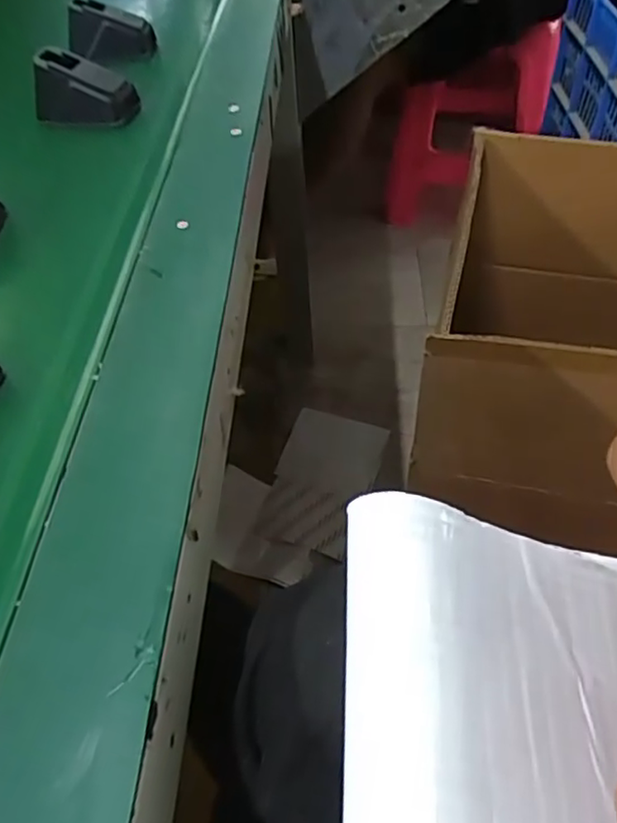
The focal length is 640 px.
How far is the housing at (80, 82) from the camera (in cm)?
46.0
